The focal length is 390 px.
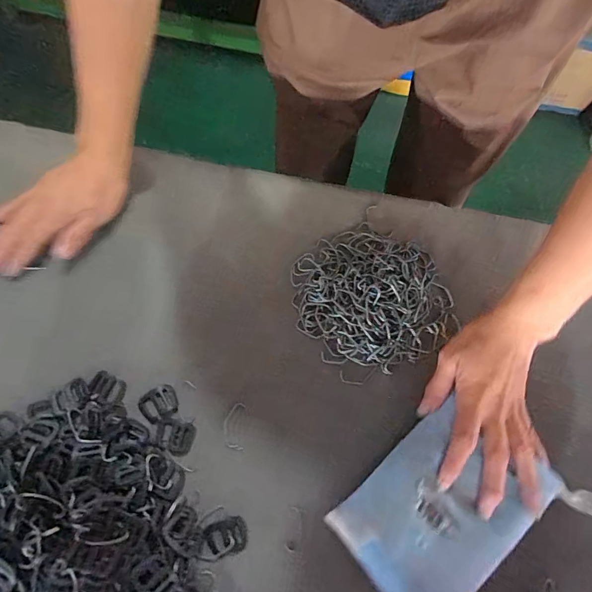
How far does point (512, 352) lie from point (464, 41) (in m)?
0.340

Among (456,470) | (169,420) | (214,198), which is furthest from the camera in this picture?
(214,198)

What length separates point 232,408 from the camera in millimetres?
359

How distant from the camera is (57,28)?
1.399 m

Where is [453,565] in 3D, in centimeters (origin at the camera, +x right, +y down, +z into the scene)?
(11.9, 20.4, 29.6)

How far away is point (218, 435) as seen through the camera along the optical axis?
0.350 metres

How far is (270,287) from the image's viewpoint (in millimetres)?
394

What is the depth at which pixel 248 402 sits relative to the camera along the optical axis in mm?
362

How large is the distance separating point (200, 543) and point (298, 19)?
0.539 m

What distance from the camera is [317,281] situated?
388 mm

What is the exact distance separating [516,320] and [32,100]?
1.697 meters

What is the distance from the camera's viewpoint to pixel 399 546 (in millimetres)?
297

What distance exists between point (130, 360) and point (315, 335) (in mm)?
175

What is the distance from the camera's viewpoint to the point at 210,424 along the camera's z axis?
352 mm

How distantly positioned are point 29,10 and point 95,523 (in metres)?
1.687

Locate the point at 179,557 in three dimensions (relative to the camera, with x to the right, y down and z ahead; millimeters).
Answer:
(-92, 206, 308)

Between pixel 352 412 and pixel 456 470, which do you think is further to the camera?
pixel 352 412

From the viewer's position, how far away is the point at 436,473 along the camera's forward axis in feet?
1.032

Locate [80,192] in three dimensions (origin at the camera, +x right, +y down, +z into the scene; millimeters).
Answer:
(-208, -100, 377)

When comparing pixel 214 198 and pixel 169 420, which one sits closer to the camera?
pixel 169 420

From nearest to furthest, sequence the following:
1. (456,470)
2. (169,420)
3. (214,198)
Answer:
1. (456,470)
2. (169,420)
3. (214,198)

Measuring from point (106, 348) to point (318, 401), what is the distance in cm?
20.5

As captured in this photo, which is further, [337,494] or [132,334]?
[132,334]
